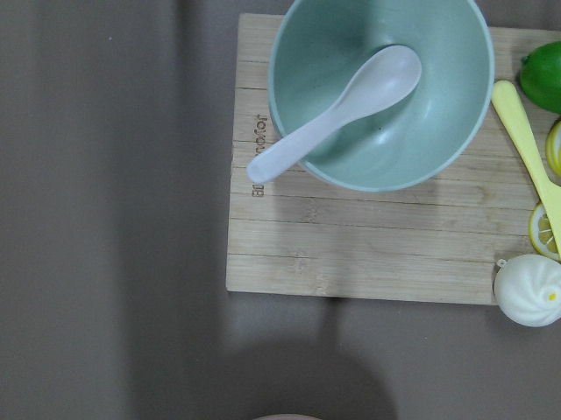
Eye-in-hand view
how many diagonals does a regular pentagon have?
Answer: a regular pentagon has five diagonals.
Of the two, the point at (357, 352) and the spoon near (334, 114), which one is farther back?
Answer: The point at (357, 352).
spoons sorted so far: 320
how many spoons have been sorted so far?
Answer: 320 spoons
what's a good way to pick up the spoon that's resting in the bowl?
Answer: grip it by the handle sticking out over the rim and lift it straight up gently so the bowl doesn't tip.
What depth does the camera see the point at (547, 164) at, in inches?
Answer: Approx. 13.7 in.
Please report the distance between the lens and the wooden board near (350, 254). I need it in inches.
Answer: Approx. 14.0 in.
Depth reading at the point at (159, 360), in inches?
Answer: Approx. 14.5 in.
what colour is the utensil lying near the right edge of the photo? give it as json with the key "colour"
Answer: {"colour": "yellow"}
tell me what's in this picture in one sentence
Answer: a pale green bowl with a white spoon in it sits on a wooden board on a grey surface, with a few food-like items and a yellow utensil off to the right.
